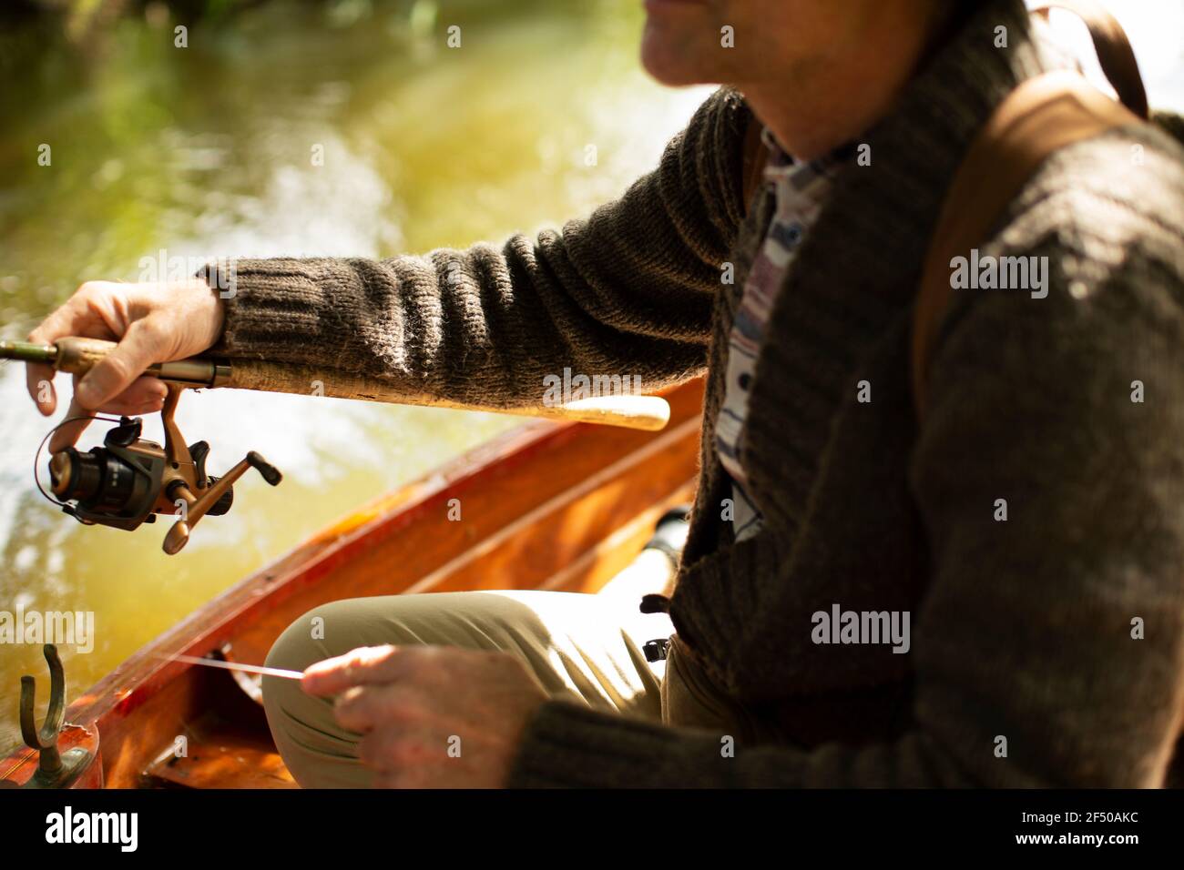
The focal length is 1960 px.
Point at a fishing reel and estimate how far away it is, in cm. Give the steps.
Location: (146, 479)
Edges: (39, 480), (280, 479)
Span in pixels = sqrt((280 - 39)**2 + (480 - 479)**2) = 241 px
True span ~ 16.0 cm
Depth = focal length * true span / span in pixels = 1960 * 16.0 / 241 = 130.1 cm
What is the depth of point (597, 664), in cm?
134.5
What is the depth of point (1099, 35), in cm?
115.2
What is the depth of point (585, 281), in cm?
139.1
